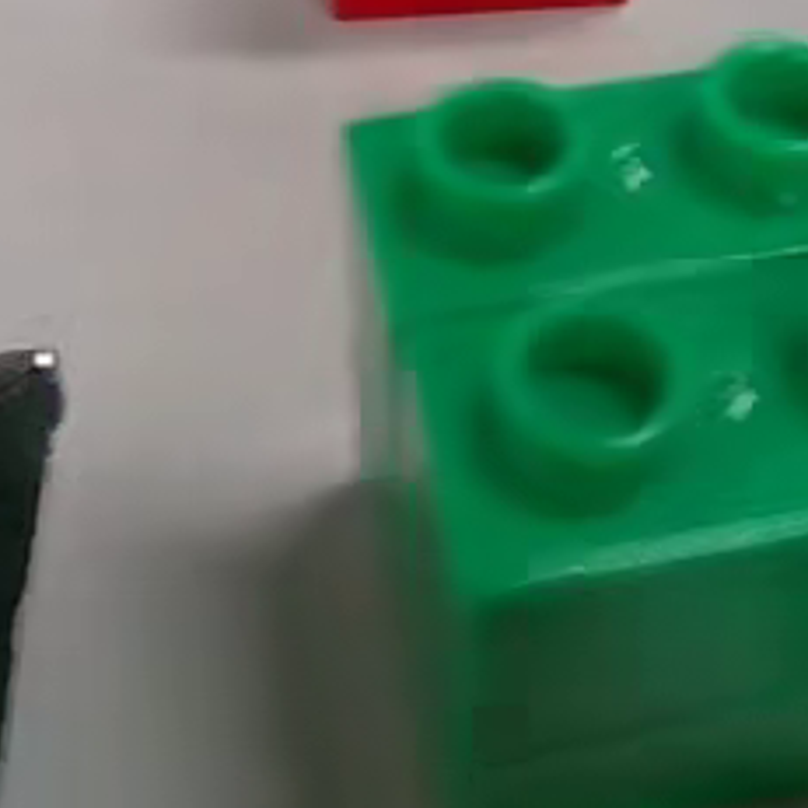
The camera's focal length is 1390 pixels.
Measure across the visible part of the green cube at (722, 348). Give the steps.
Real size ~ 4.7 cm
Endpoints: (680, 71), (791, 797)
Size in pixels = sqrt((791 - 680)**2 + (797 - 71)**2) = 734 px
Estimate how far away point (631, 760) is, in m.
0.081
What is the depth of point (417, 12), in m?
0.139
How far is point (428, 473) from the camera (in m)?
0.071
